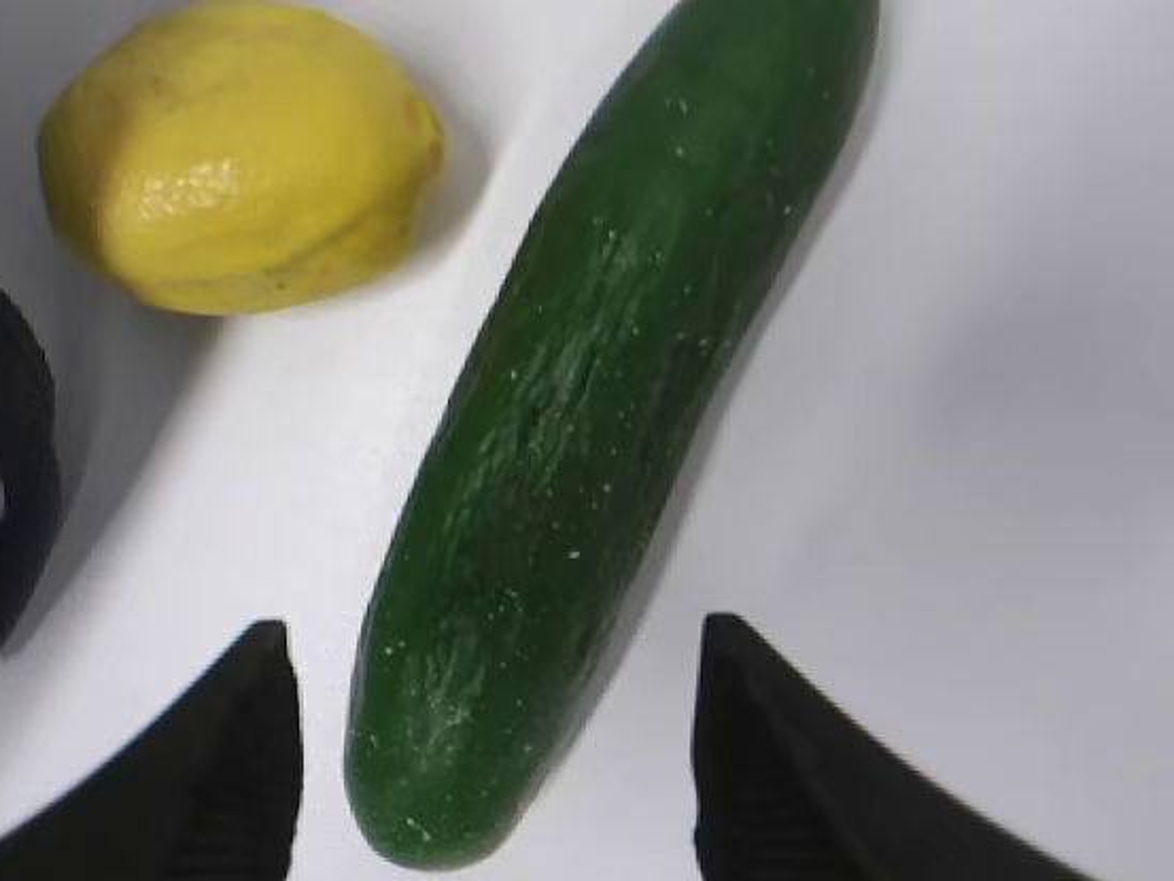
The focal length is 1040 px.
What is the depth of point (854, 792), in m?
0.08
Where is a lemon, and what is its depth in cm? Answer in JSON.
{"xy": [243, 160], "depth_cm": 17.5}
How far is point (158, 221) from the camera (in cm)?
17.8
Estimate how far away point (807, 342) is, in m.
0.20
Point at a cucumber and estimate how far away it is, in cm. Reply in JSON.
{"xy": [652, 253], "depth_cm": 16.5}
